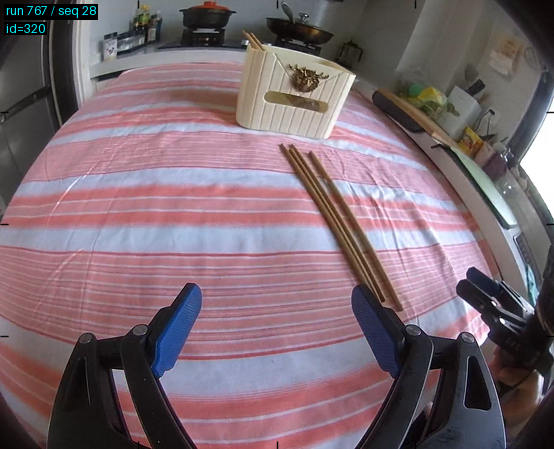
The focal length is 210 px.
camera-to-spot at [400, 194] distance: 28.6 cm
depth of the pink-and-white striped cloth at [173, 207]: 18.1 cm
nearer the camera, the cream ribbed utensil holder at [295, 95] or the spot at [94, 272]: The spot at [94, 272]
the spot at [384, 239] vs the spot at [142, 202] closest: The spot at [142, 202]
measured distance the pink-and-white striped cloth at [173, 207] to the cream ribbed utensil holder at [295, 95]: 21.7 cm
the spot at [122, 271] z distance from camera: 13.4 cm
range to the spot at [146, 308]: 12.4 cm
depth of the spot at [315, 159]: 27.2 cm
